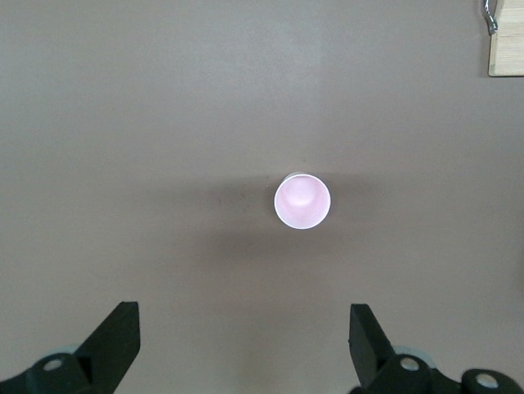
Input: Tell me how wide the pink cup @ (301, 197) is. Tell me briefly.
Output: The span of the pink cup @ (301, 197) from edge to edge is 3.3 inches.
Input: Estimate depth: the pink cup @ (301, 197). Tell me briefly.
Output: The distance from the camera to the pink cup @ (301, 197) is 22.1 inches.
